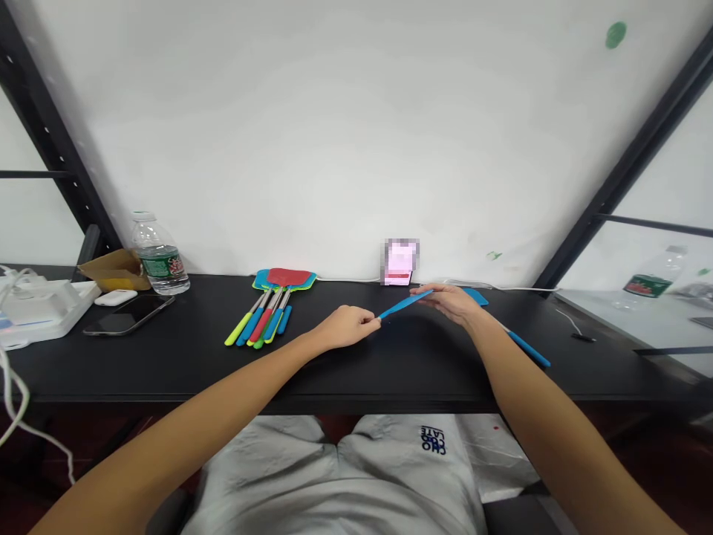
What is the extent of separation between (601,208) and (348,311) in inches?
26.69

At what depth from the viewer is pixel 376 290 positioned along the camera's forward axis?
2.206ft

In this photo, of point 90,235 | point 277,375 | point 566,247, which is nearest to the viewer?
point 277,375

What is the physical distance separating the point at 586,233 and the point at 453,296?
1.569ft

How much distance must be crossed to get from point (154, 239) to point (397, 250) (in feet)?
1.68

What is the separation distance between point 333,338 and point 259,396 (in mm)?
122

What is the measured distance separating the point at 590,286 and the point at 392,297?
67.8 centimetres

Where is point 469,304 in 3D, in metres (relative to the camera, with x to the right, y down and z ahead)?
(0.190, 0.082, 0.394)

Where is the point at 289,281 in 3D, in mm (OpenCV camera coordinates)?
(-163, 46, 577)

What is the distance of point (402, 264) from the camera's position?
613 mm

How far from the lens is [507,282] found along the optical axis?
696 millimetres

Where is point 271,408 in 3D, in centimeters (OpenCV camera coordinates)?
(-13.1, 28.5, 36.3)

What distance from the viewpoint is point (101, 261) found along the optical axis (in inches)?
20.96

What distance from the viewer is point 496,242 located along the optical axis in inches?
24.96

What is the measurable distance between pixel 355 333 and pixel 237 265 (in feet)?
1.46

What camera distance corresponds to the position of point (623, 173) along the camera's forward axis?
507 millimetres

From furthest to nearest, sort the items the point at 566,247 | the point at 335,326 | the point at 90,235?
the point at 566,247
the point at 90,235
the point at 335,326

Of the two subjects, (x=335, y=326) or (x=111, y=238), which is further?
(x=111, y=238)

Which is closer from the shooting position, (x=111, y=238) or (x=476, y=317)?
(x=476, y=317)

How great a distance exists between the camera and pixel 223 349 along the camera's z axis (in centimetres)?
37.9

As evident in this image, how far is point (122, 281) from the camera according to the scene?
51.3 centimetres

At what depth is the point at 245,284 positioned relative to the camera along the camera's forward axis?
582 mm

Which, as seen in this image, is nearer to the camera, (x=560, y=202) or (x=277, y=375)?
(x=277, y=375)
